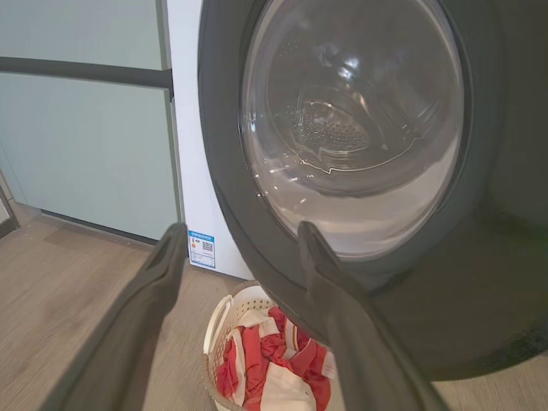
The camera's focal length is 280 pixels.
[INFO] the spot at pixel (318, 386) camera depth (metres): 0.513
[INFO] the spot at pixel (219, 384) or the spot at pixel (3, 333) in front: spot at pixel (219, 384)
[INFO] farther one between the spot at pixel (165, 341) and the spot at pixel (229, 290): spot at pixel (229, 290)
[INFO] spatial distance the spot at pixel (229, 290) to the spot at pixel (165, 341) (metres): 0.186
